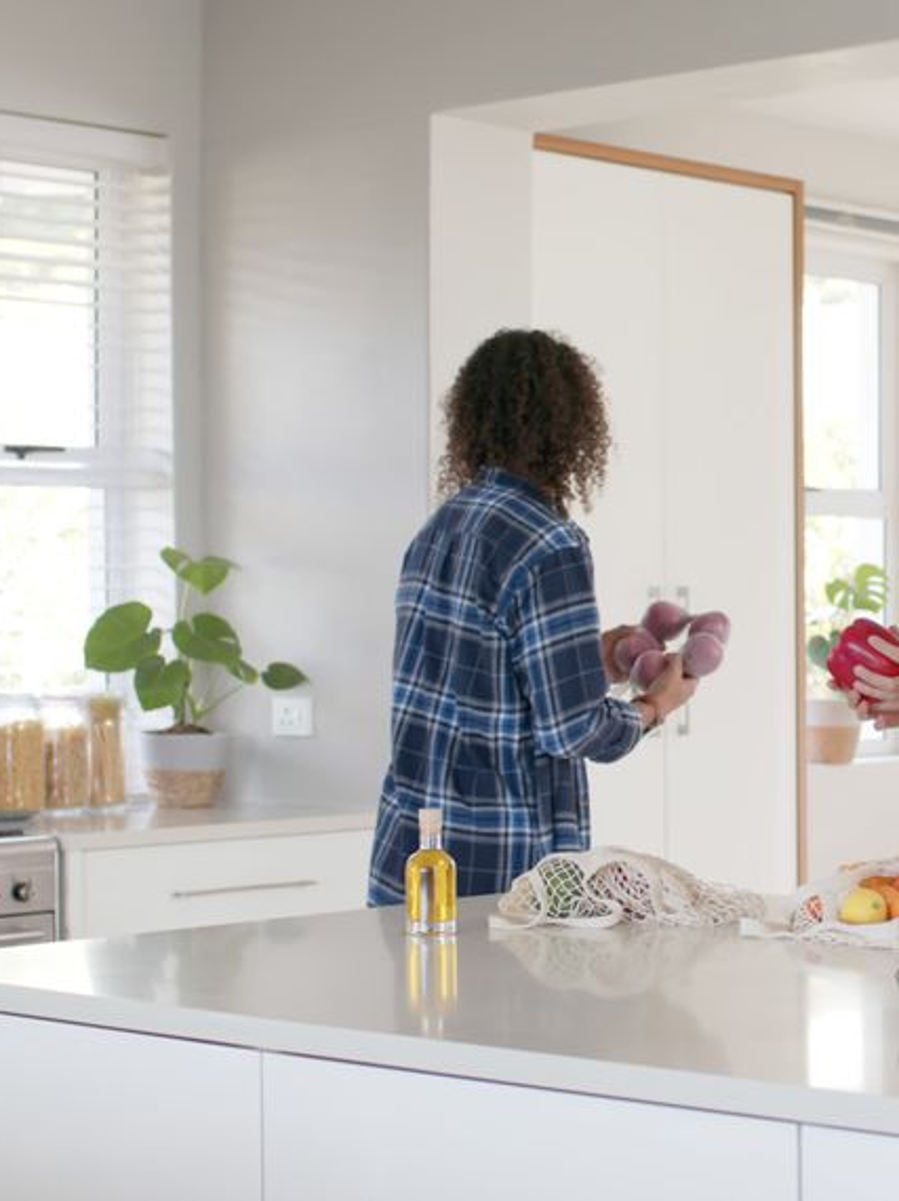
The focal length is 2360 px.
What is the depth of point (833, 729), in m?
6.35
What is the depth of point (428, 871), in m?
2.53
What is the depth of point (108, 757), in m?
4.57
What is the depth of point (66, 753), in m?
4.52
